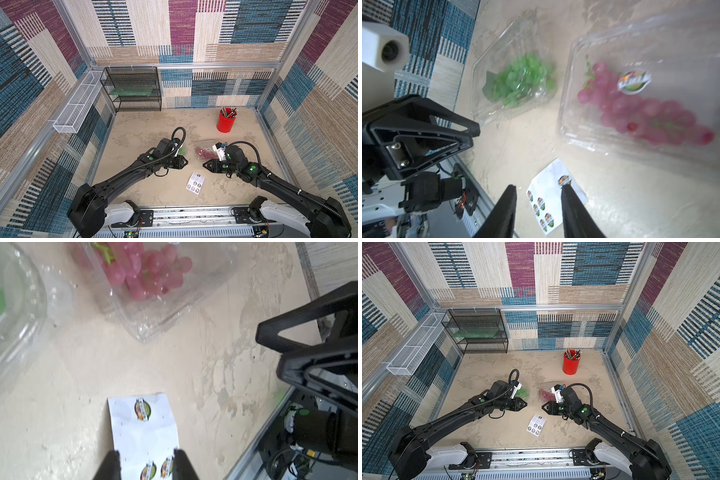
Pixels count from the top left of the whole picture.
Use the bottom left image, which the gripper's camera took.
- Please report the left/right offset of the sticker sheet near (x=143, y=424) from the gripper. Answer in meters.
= 0.006 left
